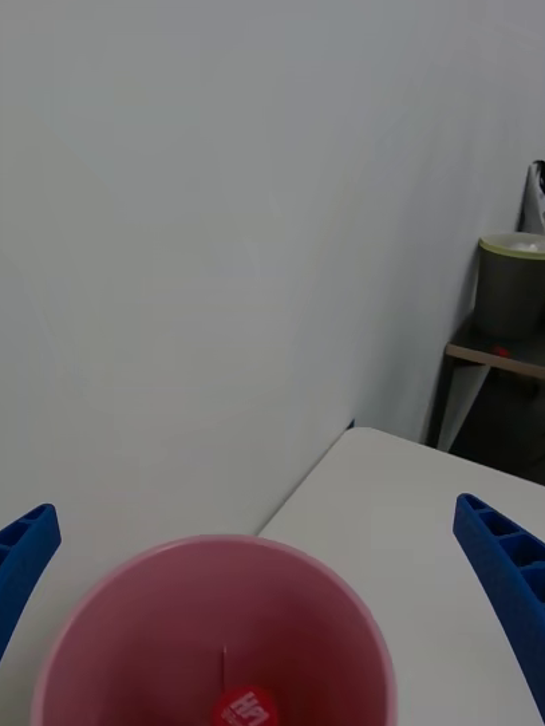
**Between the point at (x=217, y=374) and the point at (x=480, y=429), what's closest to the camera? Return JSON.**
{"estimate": "point at (x=217, y=374)"}

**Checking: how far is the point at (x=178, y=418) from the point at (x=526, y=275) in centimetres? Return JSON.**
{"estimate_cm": 114.0}

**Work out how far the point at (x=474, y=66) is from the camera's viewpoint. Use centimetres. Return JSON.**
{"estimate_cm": 89.1}

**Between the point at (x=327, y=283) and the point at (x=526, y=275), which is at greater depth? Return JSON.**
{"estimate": "point at (x=526, y=275)"}

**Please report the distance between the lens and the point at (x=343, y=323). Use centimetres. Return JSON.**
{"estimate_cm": 68.8}

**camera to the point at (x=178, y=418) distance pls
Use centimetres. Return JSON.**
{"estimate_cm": 43.4}

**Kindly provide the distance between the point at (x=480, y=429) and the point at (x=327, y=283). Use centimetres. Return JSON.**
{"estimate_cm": 186.2}

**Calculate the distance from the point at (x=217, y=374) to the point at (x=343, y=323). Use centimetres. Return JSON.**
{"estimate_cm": 27.0}

